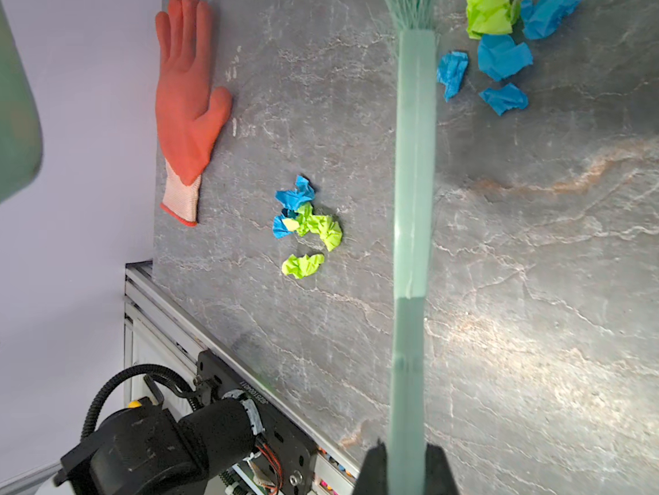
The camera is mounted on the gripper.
How far away does point 572,354 sit from the point where this was shot?

Roughly 203 millimeters

Okay, how far behind point 308,300 does point 193,357 sit?

Roughly 176 millimeters

I need to know: is point 115,80 over 300 millimeters from the camera?

Yes

Not the pixel distance, the real one: how far is point 193,357 from point 308,300?

Roughly 249 millimeters

please estimate depth for point 595,279

Roughly 191 millimeters

Can you tell how far point 252,413 is from the camera?

Roughly 424 millimeters

How far off is point 626,76 from whoever took this picture?

Roughly 172 millimeters

